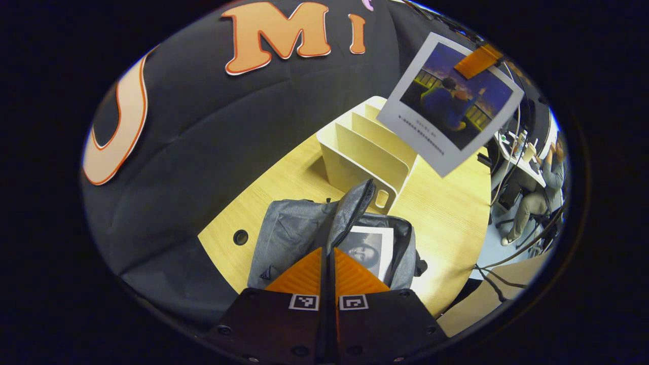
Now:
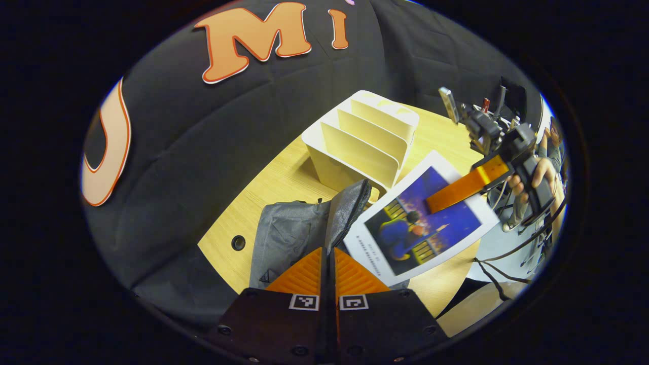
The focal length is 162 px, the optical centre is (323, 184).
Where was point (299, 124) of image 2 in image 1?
[313, 124]
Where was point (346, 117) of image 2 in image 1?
[360, 120]
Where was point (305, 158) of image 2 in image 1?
[316, 158]
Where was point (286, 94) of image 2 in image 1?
[303, 93]
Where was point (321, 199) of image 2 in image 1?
[330, 199]
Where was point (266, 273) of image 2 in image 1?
[267, 270]
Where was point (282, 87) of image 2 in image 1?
[300, 86]
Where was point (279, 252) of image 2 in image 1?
[283, 249]
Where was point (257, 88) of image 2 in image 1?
[276, 85]
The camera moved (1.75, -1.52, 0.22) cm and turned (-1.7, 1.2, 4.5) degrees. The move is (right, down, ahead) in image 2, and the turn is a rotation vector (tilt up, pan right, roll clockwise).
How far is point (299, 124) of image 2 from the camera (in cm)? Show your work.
In image 1: (313, 124)
Lens distortion: too large to triangulate
Depth ~ 60.7 cm
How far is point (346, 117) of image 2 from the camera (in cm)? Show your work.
In image 1: (360, 120)
Lens distortion: too large to triangulate
Depth ~ 45.0 cm
